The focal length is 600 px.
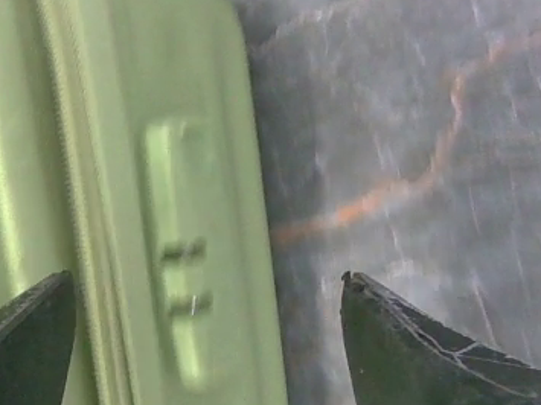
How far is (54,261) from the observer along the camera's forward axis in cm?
15.8

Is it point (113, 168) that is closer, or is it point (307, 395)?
point (113, 168)

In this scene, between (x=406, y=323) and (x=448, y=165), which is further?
(x=448, y=165)

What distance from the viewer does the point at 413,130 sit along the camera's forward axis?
239mm

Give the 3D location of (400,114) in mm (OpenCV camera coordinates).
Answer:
(51, -35, 241)

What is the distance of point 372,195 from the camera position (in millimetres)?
251

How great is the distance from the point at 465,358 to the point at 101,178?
0.107 metres

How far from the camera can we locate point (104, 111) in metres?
0.164

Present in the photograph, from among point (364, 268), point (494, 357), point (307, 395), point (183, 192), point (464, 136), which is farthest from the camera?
point (307, 395)

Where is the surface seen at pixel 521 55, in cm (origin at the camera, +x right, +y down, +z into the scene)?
(8.7, -5.1, 21.7)

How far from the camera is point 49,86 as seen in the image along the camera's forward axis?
0.525ft

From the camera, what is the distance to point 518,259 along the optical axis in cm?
22.3

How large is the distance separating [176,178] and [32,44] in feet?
0.182

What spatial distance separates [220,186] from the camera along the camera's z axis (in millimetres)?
202

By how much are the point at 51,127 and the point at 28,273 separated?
0.134 feet

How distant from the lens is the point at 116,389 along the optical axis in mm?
163

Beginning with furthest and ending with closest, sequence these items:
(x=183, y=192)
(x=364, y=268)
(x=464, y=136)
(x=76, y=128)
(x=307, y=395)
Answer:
(x=307, y=395) → (x=364, y=268) → (x=464, y=136) → (x=183, y=192) → (x=76, y=128)

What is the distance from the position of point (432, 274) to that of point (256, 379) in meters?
0.080

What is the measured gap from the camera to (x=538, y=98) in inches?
8.47

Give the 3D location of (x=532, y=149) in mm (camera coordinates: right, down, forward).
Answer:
(91, -18, 218)

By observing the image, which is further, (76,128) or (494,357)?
(76,128)

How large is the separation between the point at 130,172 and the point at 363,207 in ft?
0.377

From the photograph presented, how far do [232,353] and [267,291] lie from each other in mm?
41
